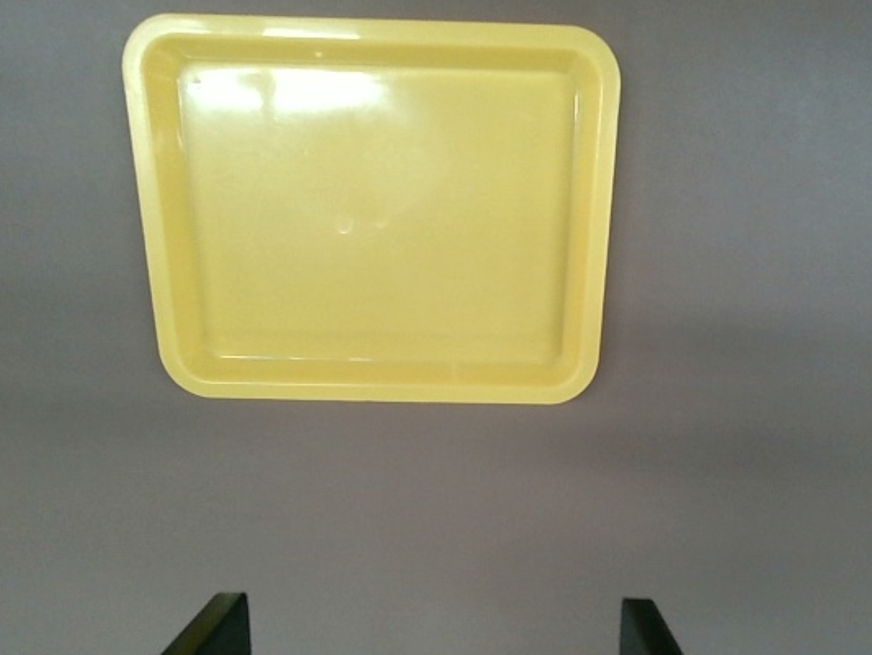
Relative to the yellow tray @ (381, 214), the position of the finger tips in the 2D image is lower.
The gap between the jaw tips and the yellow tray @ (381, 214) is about 14.5 in.
